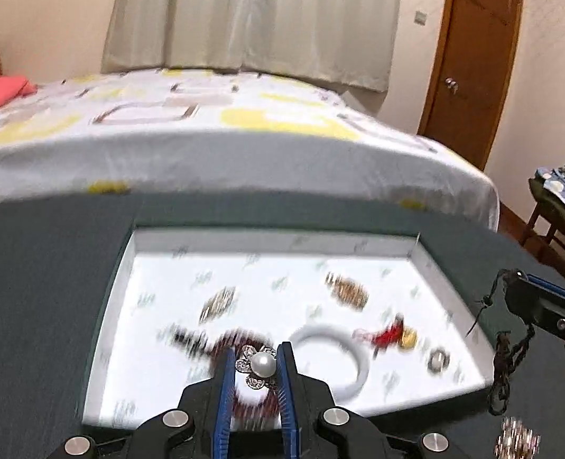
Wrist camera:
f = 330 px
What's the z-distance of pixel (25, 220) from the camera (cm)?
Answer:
About 36.5 cm.
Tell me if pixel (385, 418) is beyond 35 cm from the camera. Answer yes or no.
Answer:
No.
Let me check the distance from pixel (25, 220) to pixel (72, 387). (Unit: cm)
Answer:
Somewhere around 32.3 cm.
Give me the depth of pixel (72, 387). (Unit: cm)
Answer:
Its depth is about 17.6 cm.
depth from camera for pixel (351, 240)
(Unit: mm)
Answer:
About 358 mm.
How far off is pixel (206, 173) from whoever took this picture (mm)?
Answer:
It's roughly 518 mm from the lens.
